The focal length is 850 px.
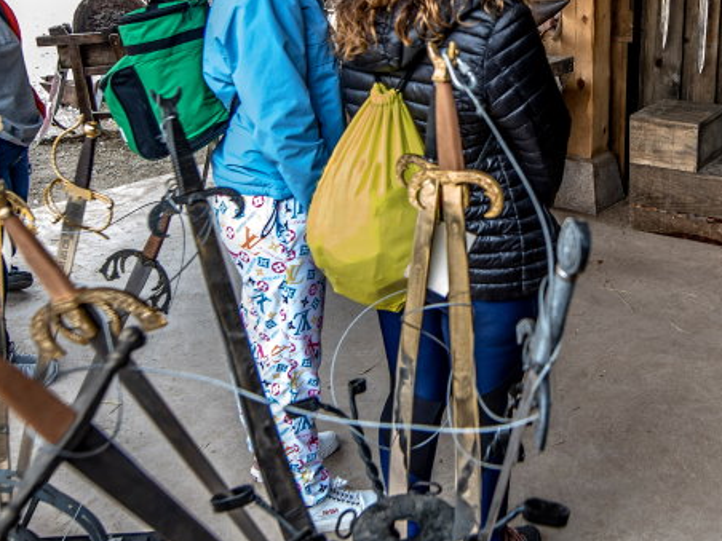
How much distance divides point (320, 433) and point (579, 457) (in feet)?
2.55

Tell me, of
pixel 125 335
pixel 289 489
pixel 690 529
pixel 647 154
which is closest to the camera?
pixel 125 335

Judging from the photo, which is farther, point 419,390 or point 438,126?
point 419,390

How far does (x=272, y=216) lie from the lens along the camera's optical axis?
2058 millimetres

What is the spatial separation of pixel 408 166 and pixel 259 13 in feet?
1.54

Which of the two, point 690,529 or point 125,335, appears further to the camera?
point 690,529

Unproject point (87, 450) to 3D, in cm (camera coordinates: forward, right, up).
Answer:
(108, -29, -19)

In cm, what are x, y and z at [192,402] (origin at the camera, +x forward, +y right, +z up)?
(312, -52, -41)

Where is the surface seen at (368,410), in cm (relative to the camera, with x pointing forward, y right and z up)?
(287, 5, -43)

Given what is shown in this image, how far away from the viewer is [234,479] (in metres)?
2.71

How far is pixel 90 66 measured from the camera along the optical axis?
649 cm

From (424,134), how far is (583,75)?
281 cm

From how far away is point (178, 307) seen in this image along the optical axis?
3.90m

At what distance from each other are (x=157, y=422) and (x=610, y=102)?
3.86m

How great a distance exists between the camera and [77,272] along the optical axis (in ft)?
13.9

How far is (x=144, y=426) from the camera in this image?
2.99 meters

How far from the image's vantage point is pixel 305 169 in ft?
6.42

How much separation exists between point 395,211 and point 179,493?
4.29ft

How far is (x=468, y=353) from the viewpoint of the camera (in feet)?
5.38

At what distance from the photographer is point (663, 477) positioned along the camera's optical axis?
2.41m

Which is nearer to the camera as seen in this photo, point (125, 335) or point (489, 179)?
point (125, 335)

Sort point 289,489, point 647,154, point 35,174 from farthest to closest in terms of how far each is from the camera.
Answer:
point 35,174 → point 647,154 → point 289,489

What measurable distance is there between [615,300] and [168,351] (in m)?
1.75
